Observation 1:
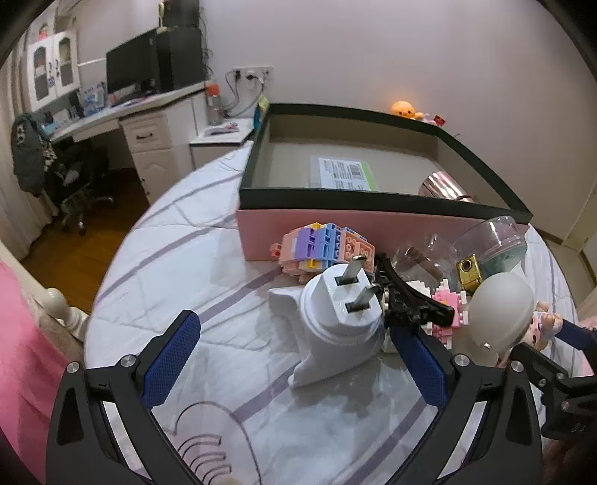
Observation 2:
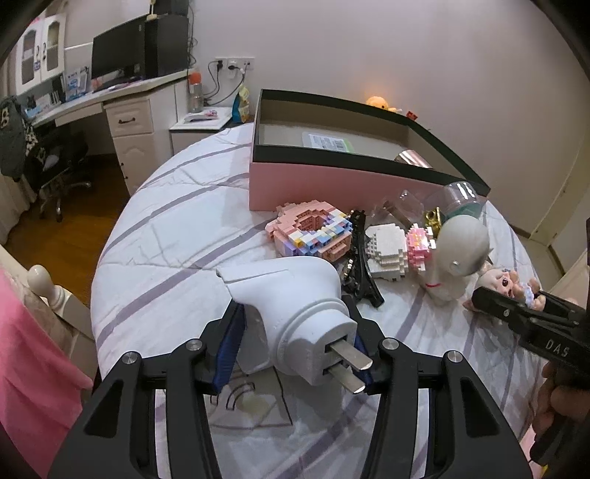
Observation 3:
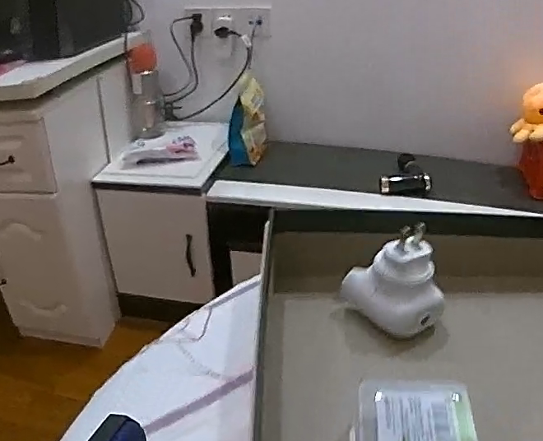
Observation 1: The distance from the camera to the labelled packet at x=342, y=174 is 0.18 metres.
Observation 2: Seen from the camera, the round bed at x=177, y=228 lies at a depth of 0.16 metres.
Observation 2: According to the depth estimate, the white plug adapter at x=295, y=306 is 0.08 metres from the camera.
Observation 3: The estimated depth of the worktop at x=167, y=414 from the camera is 0.27 metres.
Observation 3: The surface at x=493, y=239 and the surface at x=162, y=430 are 0.26 metres apart.
